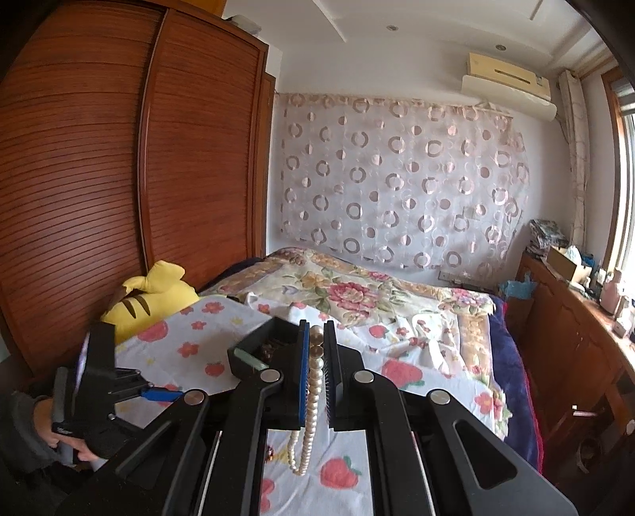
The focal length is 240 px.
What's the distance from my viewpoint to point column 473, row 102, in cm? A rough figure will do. 134
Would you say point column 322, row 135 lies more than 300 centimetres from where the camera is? No
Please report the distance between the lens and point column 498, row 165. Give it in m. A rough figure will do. 1.43
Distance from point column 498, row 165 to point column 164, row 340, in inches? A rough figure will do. 89
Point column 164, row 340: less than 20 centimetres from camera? No
